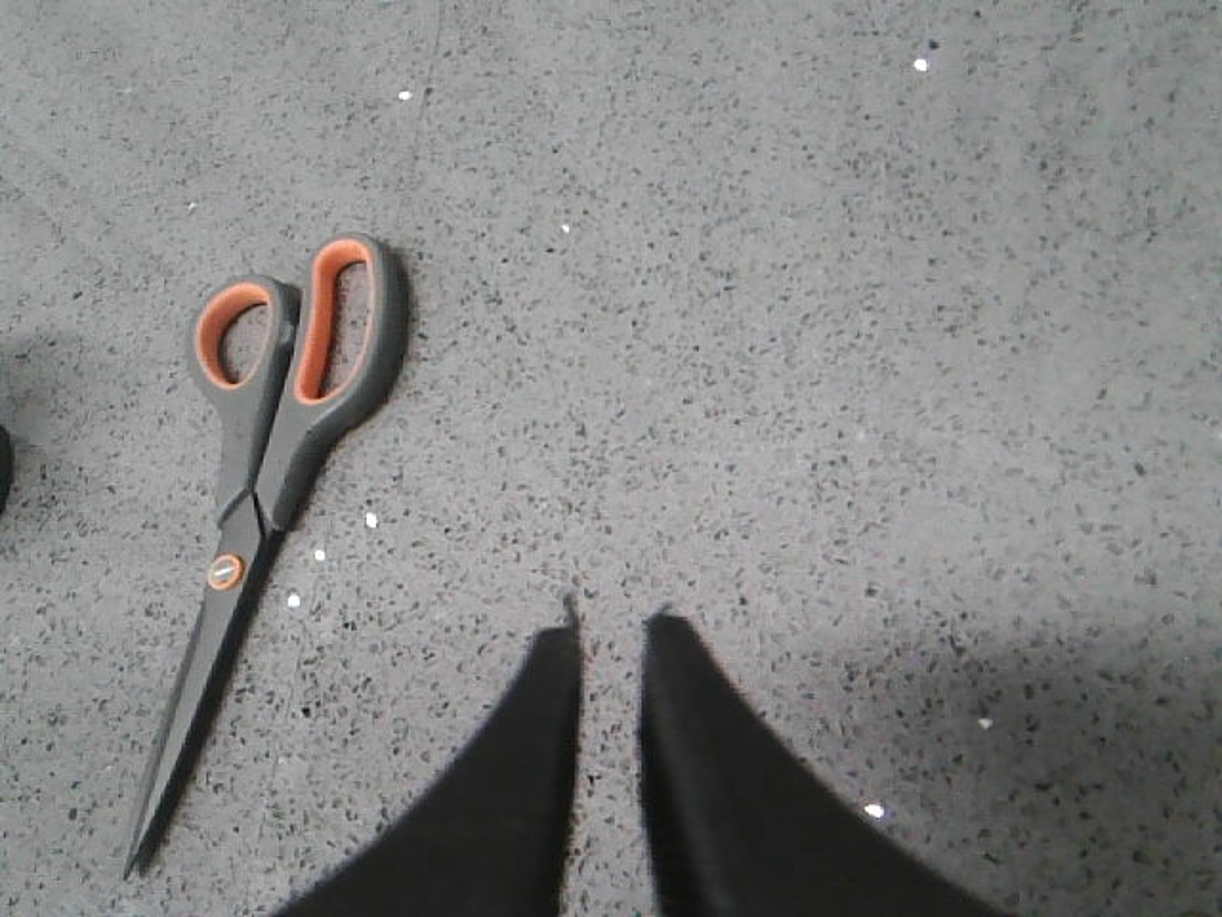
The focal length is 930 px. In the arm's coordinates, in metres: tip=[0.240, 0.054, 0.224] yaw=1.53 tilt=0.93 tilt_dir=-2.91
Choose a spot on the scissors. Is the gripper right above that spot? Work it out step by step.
Scissors: at (281, 425)
Spot straight below the gripper: (633, 699)
Error right in the image ≈ -0.140 m
Error up in the image ≈ 0.120 m
Image right, in the arm's axes = (cos(yaw), sin(yaw)) = (cos(1.53), sin(1.53)) = (0.041, 0.999)
Image up, in the arm's axes = (-sin(yaw), cos(yaw)) = (-0.999, 0.041)
Move = error right × image right + error up × image up = -0.140 × (0.041, 0.999) + 0.120 × (-0.999, 0.041) = (-0.126, -0.135) m
Target = tip + move = (0.240, 0.054) + (-0.126, -0.135) = (0.114, -0.081) m
Length of the move = √((-0.126)² + (-0.135)²) = 0.185 m
Lined up (within 0.02 m)? 0.185 ≥ 0.02, so no
